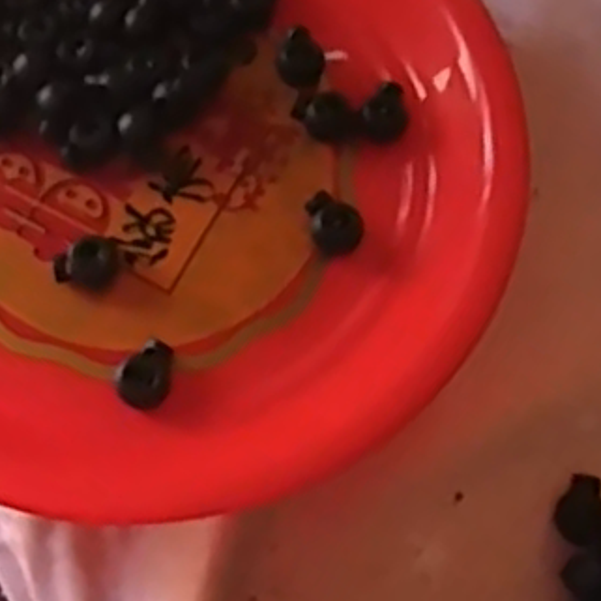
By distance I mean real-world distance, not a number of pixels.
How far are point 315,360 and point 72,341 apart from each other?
0.270 feet

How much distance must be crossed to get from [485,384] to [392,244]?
0.063 meters

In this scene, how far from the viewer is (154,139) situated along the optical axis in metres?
0.397

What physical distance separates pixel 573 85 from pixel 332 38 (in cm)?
9.5

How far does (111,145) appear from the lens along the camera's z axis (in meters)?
0.392

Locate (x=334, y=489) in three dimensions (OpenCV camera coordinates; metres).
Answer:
(0.011, 0.065, 0.400)

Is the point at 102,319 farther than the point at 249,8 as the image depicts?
No

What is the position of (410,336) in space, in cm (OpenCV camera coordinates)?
(3.5, 1.1, 36.9)

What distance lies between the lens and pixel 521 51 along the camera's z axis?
436mm

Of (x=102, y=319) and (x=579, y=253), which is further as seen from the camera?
(x=579, y=253)

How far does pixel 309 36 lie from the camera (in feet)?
1.352

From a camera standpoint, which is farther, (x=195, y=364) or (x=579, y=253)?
(x=579, y=253)

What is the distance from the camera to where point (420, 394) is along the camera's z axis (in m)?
0.358

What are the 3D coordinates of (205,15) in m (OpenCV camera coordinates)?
(-0.035, -0.107, 0.412)

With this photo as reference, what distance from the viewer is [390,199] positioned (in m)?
0.398

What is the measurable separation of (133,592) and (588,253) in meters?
0.203

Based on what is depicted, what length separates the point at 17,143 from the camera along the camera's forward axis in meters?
0.397

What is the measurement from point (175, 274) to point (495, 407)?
0.404 ft

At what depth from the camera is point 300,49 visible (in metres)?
0.412

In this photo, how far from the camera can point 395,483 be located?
1.322 ft

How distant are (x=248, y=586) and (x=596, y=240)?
178mm
